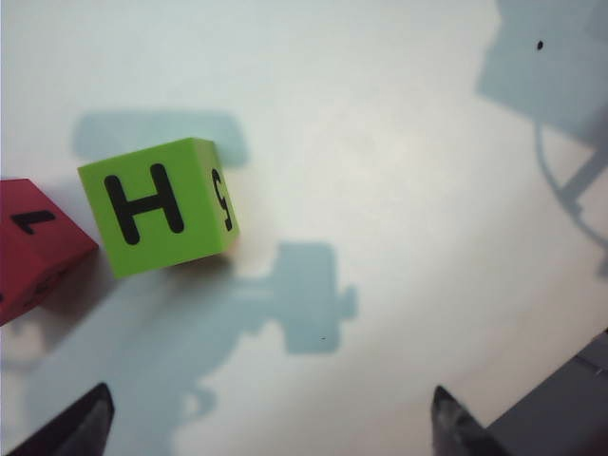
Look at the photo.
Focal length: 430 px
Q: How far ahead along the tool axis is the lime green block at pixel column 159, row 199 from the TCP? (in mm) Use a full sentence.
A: Projected onto the approach axis, the distance from the fingertips to the lime green block at pixel column 159, row 199 comes to 103 mm.
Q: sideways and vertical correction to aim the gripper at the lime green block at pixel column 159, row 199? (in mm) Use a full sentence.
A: For a straight-on approach to the lime green block at pixel column 159, row 199, shift the end effector 57 mm to the left and 0 mm up.
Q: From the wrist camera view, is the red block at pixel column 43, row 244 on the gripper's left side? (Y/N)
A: Y
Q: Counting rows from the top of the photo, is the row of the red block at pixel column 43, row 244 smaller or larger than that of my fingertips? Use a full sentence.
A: The row number is smaller for the red block at pixel column 43, row 244.
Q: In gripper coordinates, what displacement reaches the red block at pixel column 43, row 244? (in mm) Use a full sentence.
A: In the gripper frame, the offset from the fingertips to the red block at pixel column 43, row 244 is 115 mm to the left, 23 mm down and 104 mm forward.
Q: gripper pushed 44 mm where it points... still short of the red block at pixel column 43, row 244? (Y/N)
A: Y
